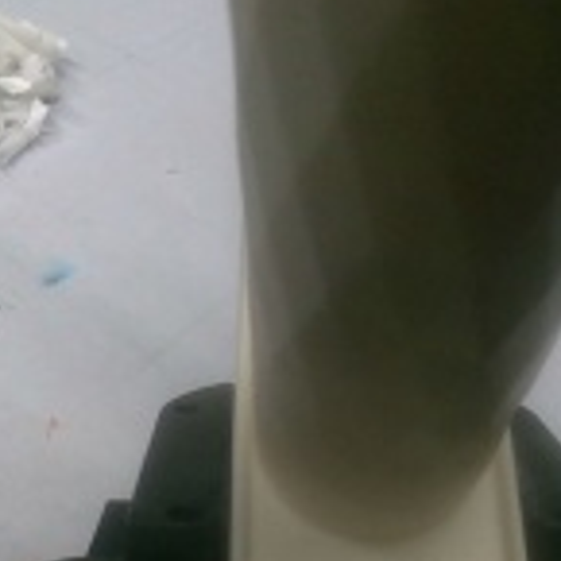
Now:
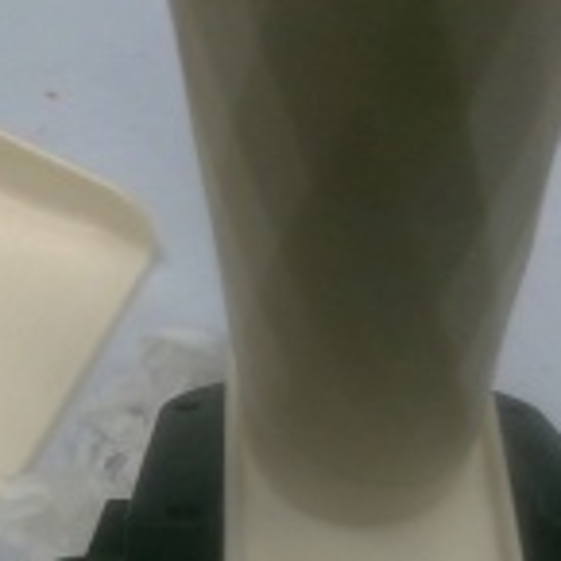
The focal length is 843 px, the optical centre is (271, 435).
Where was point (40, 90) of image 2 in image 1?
out of view
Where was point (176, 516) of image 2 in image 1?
on the gripper
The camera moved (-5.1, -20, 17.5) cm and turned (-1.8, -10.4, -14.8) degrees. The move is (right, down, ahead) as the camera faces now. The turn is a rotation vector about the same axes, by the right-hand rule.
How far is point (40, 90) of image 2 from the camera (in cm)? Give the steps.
In image 1: out of view, so can't triangulate
Depth by eye ≈ 23.0 cm
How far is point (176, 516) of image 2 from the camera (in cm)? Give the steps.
In image 1: it moves with the camera, so can't triangulate
Depth by eye ≈ 8.4 cm
